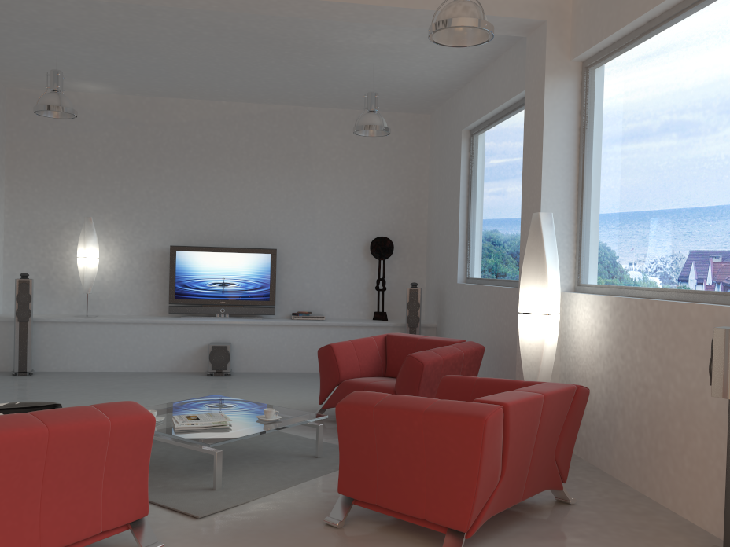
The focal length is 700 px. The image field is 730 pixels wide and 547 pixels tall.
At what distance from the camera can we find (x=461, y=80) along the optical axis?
26.0 feet

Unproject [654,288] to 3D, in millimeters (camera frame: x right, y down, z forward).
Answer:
(1837, 92, 4426)

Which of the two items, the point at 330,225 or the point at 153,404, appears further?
the point at 330,225

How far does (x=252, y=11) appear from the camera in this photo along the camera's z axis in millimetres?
5397

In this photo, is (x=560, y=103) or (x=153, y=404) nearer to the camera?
(x=560, y=103)

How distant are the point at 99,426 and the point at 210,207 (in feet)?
21.3

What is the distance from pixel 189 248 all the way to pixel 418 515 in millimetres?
6308

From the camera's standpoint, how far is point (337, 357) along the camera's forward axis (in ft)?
19.6

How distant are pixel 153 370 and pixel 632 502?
6.10m

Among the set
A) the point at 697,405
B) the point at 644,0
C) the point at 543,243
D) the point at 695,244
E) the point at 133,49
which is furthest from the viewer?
the point at 133,49

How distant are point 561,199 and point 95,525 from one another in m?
4.01

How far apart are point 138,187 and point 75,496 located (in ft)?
21.9

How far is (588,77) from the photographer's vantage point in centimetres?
541

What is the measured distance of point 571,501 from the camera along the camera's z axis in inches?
159

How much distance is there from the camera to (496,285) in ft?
23.7

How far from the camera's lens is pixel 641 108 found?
15.3 feet

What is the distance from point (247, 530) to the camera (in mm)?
3517

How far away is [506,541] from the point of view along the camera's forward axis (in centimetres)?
346

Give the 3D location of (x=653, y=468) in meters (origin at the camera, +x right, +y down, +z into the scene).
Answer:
(1.73, 1.18, 4.19)

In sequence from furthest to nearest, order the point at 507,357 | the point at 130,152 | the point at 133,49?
the point at 130,152
the point at 133,49
the point at 507,357

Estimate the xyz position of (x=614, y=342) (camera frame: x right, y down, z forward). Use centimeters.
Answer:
(167, 46, 467)

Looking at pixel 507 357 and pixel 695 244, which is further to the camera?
pixel 507 357

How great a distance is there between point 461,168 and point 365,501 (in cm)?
536
